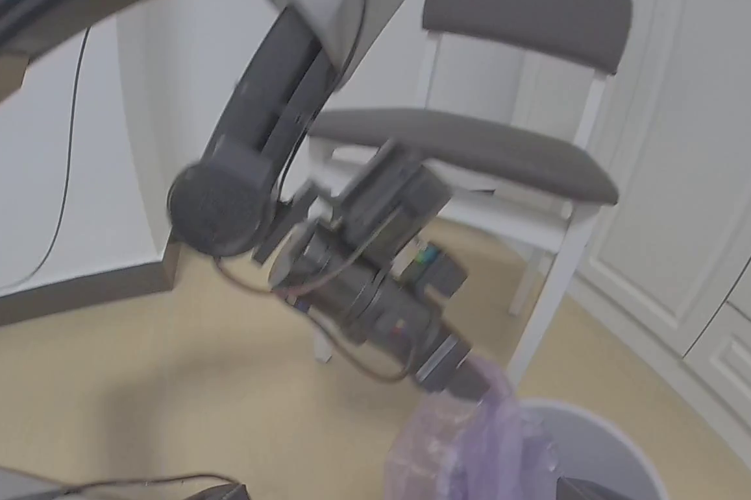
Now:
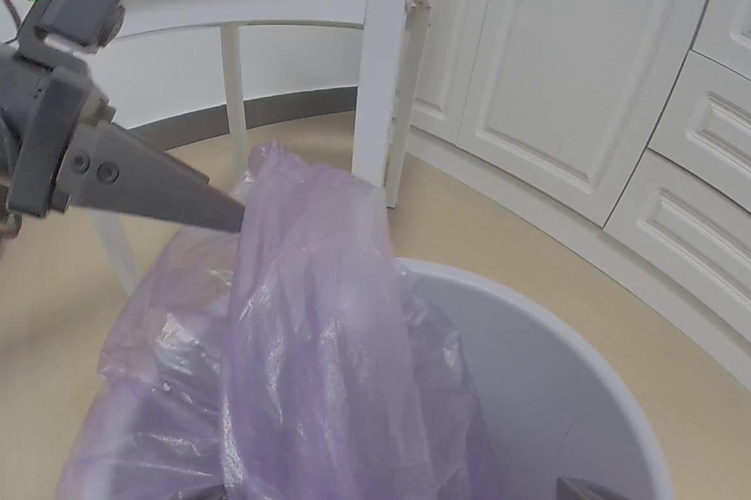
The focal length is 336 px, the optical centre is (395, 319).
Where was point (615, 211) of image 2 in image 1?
[693, 346]
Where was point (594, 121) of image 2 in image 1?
[687, 272]
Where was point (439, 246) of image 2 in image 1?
[550, 357]
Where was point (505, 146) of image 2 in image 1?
[612, 277]
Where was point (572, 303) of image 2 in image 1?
[647, 419]
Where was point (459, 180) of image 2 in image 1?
[568, 295]
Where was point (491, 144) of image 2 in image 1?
[601, 273]
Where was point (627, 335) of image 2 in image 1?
[687, 451]
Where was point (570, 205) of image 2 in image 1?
[659, 335]
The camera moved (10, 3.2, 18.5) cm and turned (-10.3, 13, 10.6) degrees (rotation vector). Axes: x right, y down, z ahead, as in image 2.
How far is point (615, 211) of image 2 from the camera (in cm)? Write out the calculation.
Match in image 1: (693, 346)
Lens distortion: too large to triangulate
Depth ≈ 55.2 cm
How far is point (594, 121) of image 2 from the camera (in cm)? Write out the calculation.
Match in image 1: (687, 272)
Lens distortion: too large to triangulate
Depth ≈ 50.0 cm
